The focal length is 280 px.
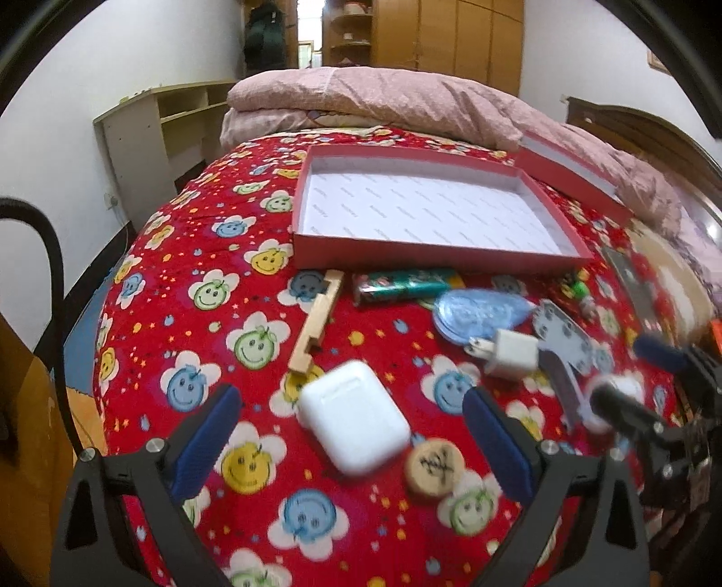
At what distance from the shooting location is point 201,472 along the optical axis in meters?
0.07

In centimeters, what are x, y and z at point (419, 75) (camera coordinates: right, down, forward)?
(22.9, -75.8, 63.8)

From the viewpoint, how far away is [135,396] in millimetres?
132

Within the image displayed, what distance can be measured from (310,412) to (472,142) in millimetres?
860

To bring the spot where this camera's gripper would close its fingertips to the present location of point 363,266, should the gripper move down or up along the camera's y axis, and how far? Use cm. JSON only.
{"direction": "up", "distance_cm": 6.5}

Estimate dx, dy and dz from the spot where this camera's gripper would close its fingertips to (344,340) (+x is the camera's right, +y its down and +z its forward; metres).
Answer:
(-0.002, -0.015, 0.041)

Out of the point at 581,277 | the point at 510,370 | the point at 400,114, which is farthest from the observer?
the point at 400,114

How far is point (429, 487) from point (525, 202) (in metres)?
0.35

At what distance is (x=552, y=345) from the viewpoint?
16.5 cm

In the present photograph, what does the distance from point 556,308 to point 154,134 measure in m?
1.44

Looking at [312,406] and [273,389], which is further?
[273,389]

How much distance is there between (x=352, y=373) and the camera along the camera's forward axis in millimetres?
139

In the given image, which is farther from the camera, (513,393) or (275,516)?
(513,393)

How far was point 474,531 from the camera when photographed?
100 mm

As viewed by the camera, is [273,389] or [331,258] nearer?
[273,389]

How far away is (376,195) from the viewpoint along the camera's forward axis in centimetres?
26.7

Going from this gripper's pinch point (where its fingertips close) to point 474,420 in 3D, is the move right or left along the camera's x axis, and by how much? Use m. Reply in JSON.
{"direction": "right", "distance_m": 0.050}

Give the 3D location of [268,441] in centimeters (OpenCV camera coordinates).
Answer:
(-4.3, 7.1, 13.2)

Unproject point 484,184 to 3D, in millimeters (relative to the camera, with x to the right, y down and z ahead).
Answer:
(178, -163, 304)

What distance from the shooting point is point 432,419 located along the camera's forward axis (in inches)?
5.57

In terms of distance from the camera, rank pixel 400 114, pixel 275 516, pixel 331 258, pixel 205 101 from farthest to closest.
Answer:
pixel 205 101
pixel 400 114
pixel 331 258
pixel 275 516

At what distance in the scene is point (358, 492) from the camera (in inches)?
4.65

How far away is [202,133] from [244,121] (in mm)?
1443

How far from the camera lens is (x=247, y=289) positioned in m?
0.19

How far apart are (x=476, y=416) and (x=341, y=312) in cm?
11.2

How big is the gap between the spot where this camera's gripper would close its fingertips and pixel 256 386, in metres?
0.06

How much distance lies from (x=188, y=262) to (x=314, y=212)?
0.12 meters
